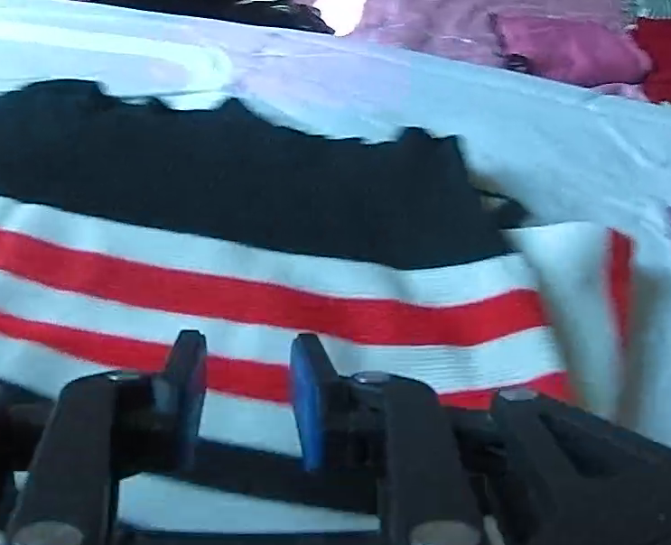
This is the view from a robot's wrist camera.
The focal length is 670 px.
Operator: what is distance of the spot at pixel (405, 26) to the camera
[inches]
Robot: That's 41.7 in.
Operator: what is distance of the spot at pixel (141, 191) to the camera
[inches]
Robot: That's 10.8 in.
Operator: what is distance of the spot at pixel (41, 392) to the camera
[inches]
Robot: That's 7.7 in.
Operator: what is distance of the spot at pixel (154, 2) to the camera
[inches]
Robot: That's 34.8 in.
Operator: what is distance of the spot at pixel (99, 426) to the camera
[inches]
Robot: That's 3.1 in.
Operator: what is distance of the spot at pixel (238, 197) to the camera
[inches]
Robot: That's 11.0 in.
